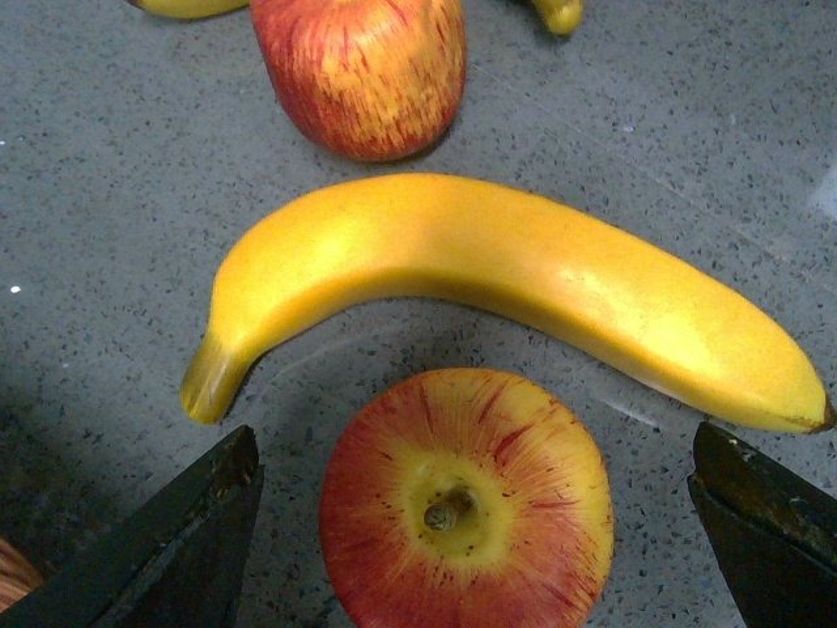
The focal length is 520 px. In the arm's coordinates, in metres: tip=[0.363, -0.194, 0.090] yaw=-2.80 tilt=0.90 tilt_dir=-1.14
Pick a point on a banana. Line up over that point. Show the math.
Banana: pixel (501, 249)
Where the gripper would land: (464, 438)
Gap right in the image ≈ 0.011 m
Gap up in the image ≈ 0.059 m
Image right, in the arm's axes = (cos(yaw), sin(yaw)) = (cos(-2.80), sin(-2.80)) = (-0.942, -0.335)
Image up, in the arm's axes = (-sin(yaw), cos(yaw)) = (0.335, -0.942)
Move = gap right × image right + gap up × image up = 0.011 × (-0.942, -0.335) + 0.059 × (0.335, -0.942) = (0.009, -0.059) m
Goal = tip + move = (0.363, -0.194) + (0.009, -0.059) = (0.372, -0.253) m
Length of the move = √(0.009² + (-0.059)²) = 0.060 m
Lined up already (within 0.02 m)? 0.060 ≥ 0.02, so no
